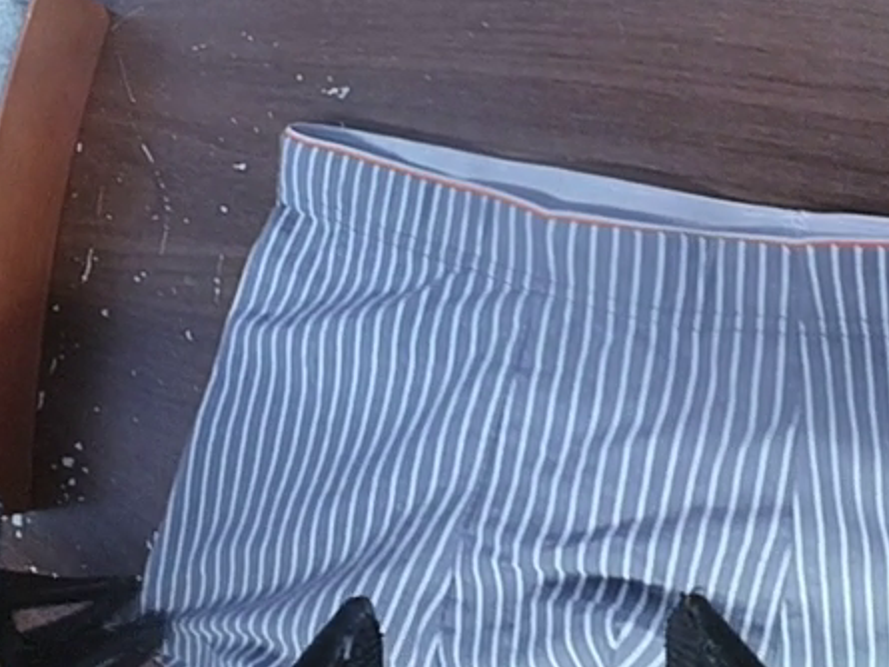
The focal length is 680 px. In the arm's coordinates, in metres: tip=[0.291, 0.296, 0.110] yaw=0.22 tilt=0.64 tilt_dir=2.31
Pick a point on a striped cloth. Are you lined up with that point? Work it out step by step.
Striped cloth: pixel (518, 406)
Where the gripper would land if it went straight down: (641, 500)
Gap right in the image ≈ -0.037 m
Gap up in the image ≈ 0.028 m
Image right, in the arm's axes = (cos(yaw), sin(yaw)) = (cos(0.22), sin(0.22)) = (0.976, 0.218)
Image up, in the arm's axes = (-sin(yaw), cos(yaw)) = (-0.218, 0.976)
Move = gap right × image right + gap up × image up = -0.037 × (0.976, 0.218) + 0.028 × (-0.218, 0.976) = (-0.042, 0.019) m
New position = tip + move = (0.291, 0.296) + (-0.042, 0.019) = (0.249, 0.315) m
Length of the move = √((-0.042)² + 0.019²) = 0.046 m
Lined up (within 0.02 m)? 0.046 ≥ 0.02, so no
